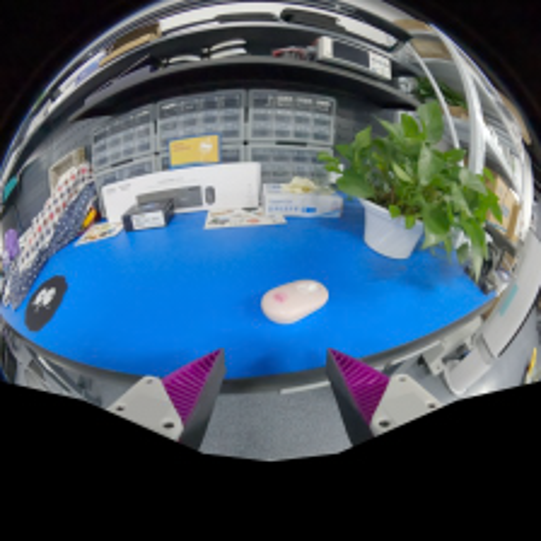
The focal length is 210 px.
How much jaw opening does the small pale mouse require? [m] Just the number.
0.045
